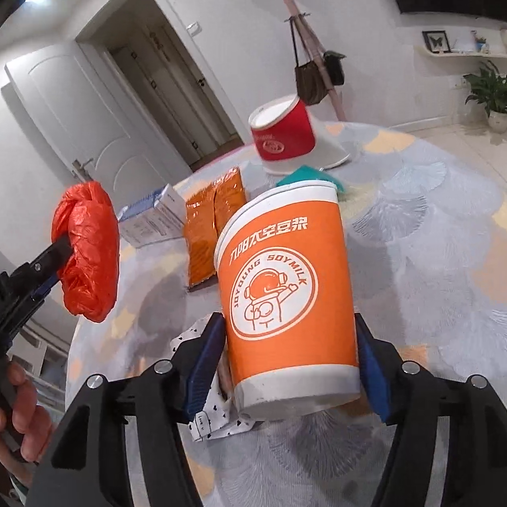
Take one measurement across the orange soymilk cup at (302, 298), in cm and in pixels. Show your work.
Actual size ≈ 5.9 cm
Endpoints: (222, 310), (351, 292)
Size in pixels = √((351 − 222)² + (310 − 292)²) = 130 px
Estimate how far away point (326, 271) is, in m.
0.100
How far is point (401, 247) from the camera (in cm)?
14.9
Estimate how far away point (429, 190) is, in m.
0.161
